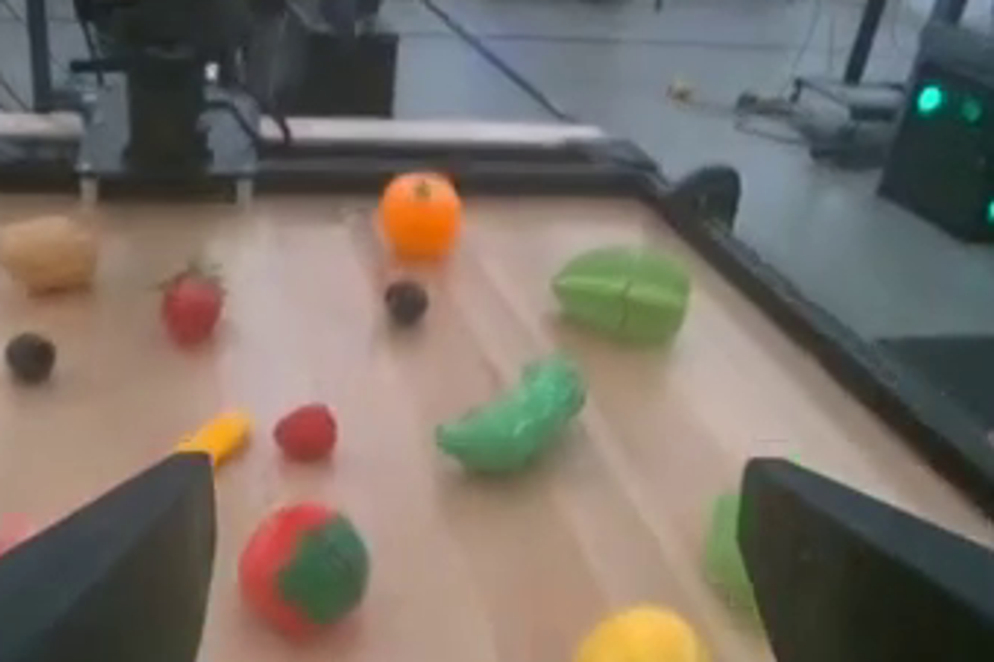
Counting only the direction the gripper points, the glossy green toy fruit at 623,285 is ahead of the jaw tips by 16.4 inches.
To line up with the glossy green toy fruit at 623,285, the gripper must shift right.
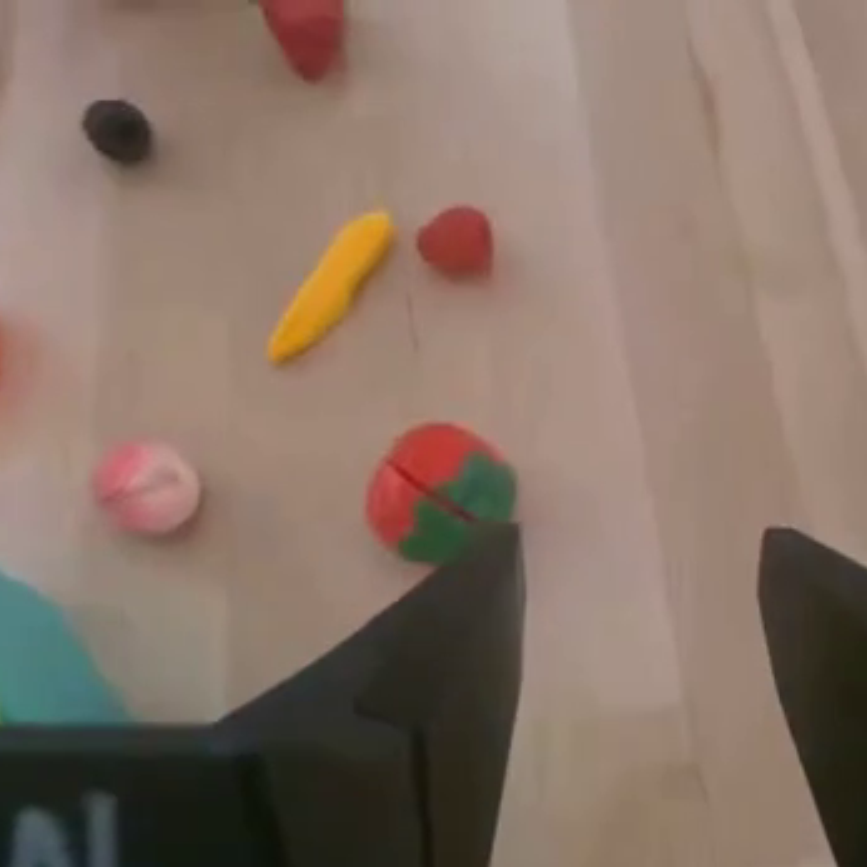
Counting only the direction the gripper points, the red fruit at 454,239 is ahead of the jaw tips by 7.7 inches.
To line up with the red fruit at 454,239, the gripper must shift left.
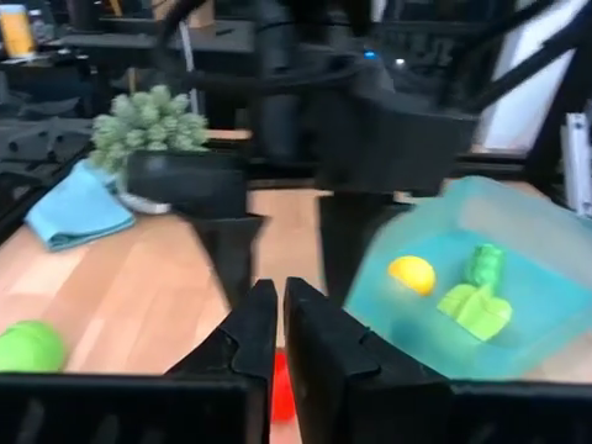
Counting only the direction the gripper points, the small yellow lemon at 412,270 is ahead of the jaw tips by 9.1 inches.
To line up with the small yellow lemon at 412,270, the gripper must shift right.
